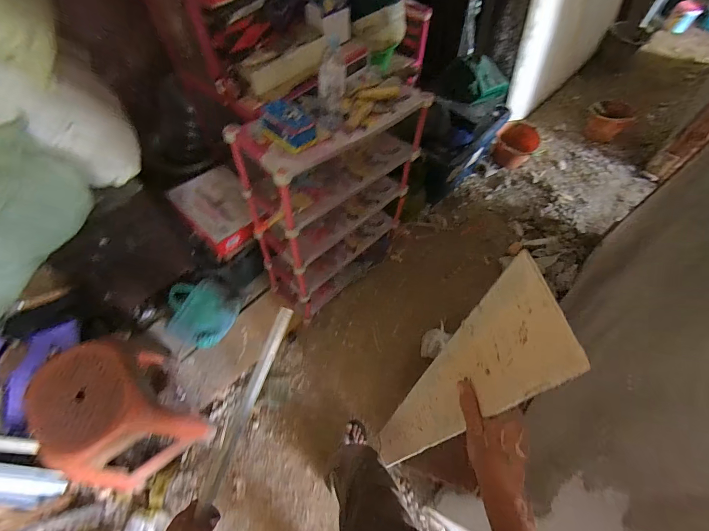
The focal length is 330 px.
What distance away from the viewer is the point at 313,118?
0.90 metres

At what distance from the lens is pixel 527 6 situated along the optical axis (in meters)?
1.69

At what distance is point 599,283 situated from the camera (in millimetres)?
1256

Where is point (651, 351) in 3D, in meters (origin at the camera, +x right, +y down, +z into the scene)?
(0.556, 0.161, 0.619)

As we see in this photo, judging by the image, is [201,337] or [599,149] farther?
[599,149]

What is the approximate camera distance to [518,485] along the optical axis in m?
0.39

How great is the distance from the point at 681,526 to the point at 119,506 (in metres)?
1.56

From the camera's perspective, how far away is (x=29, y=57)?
86.8cm

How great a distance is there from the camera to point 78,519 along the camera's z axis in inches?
45.60

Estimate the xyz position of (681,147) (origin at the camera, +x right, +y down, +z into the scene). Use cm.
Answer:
(192.1, -69.7, 194.4)

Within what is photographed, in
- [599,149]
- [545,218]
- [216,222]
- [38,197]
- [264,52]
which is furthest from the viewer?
[599,149]

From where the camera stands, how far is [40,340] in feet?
4.33

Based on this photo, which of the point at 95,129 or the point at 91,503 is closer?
the point at 95,129

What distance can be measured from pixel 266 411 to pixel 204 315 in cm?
53.5

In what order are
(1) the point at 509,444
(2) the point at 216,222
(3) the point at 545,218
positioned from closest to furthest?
(1) the point at 509,444
(2) the point at 216,222
(3) the point at 545,218

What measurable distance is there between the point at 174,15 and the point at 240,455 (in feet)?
5.30

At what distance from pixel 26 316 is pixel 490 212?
2.33 meters

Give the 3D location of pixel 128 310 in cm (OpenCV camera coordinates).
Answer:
(-105.8, 21.0, 154.7)

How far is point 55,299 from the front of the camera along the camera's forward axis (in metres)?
1.32

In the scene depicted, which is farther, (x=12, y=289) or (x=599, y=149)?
(x=599, y=149)

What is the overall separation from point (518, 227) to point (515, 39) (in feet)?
3.36

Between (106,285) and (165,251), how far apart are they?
0.28 metres

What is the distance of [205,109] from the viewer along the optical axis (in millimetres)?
1454
